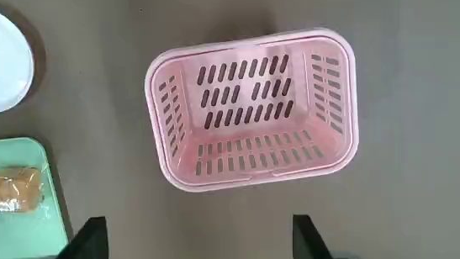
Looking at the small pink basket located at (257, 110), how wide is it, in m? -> I'd estimate 0.273 meters.
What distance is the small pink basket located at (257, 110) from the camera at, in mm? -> That's 588 millimeters.
